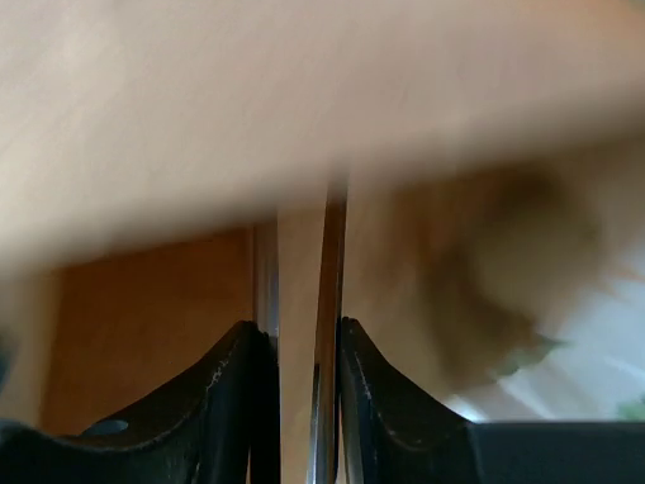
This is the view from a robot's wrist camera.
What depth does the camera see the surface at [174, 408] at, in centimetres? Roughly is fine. Approximately 8 cm.
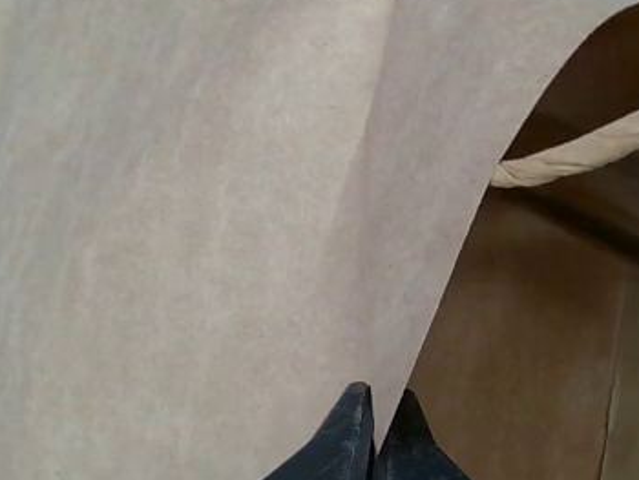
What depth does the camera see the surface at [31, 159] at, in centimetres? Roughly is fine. Approximately 28 cm.
